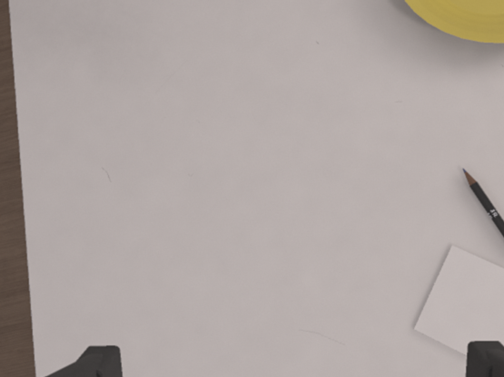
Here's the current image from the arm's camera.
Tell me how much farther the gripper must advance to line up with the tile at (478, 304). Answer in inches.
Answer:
Along the gripper's pointing direction, the tile at (478, 304) lies ahead of the fingertips by 9.3 in.
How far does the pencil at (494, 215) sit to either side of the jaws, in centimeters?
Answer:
The lateral shift required before the jaws line up with the pencil at (494, 215) is 17.0 cm right.
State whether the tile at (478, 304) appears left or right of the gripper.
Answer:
Horizontally, the tile at (478, 304) is offset from the gripper to the right.
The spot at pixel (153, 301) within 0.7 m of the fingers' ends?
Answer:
yes
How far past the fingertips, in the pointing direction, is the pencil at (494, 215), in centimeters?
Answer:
The axial distance from the jaws to the pencil at (494, 215) is 26.3 cm.
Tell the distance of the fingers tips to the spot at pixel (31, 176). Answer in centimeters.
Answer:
Distance from the claw tips to the spot at pixel (31, 176) is estimated at 42.9 cm.
